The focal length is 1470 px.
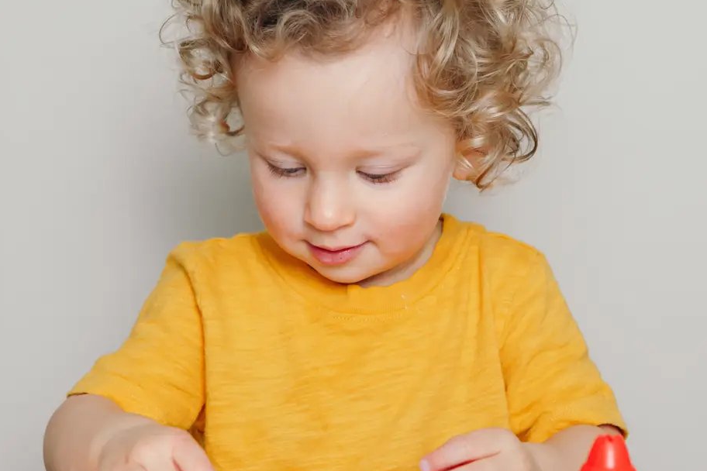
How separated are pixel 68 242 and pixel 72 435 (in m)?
0.52

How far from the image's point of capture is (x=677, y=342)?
162 centimetres

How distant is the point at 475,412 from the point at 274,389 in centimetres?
17

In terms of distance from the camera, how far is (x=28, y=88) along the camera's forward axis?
1.54 metres

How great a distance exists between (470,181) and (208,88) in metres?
0.25

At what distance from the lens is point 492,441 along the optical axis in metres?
0.92

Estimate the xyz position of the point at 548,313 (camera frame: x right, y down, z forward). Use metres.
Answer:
(0.17, 0.07, 1.28)

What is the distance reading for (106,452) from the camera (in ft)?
3.18

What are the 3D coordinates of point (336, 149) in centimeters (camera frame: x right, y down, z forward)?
(-1, -6, 111)

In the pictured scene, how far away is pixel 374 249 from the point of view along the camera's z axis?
1.19m

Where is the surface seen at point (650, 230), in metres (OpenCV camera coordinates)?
(0.32, -0.01, 1.60)

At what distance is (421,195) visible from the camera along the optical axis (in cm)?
116

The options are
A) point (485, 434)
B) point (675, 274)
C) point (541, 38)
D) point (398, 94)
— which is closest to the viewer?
point (485, 434)

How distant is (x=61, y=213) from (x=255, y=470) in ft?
1.46

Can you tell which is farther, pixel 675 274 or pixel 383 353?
pixel 675 274

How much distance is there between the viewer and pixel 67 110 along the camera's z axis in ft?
5.07

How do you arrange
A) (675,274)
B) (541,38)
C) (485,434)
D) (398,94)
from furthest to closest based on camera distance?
(675,274) > (541,38) > (398,94) > (485,434)

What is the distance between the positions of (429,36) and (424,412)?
1.06 ft

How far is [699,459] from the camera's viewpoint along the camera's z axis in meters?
1.64

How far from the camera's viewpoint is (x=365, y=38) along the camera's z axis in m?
1.12

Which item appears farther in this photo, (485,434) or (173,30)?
(173,30)

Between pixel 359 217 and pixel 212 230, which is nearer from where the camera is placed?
pixel 359 217

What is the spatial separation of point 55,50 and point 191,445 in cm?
74
